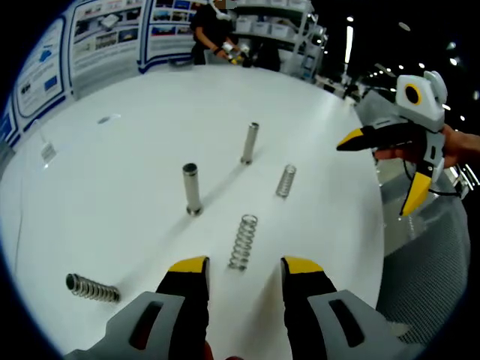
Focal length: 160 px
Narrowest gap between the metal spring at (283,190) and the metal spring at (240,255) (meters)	0.044
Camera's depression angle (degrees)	46
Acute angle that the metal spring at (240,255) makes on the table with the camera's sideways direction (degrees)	75
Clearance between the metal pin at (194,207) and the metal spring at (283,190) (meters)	0.088
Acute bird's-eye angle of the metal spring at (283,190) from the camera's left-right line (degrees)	65
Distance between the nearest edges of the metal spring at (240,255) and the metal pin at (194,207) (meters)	0.040
